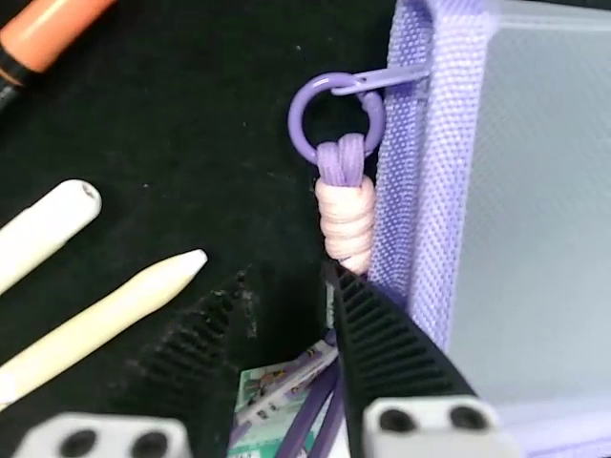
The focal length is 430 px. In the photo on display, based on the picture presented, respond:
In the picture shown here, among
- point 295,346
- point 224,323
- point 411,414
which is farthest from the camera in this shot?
point 295,346

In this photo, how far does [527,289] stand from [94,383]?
0.146m

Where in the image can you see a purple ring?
[337,119]

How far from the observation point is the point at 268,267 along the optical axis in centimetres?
13.3

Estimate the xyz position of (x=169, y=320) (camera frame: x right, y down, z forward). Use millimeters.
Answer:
(-40, 30, 135)

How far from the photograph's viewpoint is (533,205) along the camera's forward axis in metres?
0.132

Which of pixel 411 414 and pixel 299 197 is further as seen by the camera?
pixel 299 197

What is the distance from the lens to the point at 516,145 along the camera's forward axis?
121 millimetres

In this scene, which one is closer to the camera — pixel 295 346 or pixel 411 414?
pixel 411 414

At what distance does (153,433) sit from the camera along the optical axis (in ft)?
0.240

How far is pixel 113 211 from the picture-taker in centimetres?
12.1

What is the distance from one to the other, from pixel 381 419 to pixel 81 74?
10.4cm

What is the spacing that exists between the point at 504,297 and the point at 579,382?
0.181 feet

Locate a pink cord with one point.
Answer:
[345, 224]

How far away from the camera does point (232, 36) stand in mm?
109

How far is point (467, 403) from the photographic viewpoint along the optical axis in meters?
0.078

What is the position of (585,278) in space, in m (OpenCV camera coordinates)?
(0.098, 0.018, 0.148)

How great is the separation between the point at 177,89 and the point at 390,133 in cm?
5.6

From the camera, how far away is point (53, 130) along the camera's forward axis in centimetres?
11.2
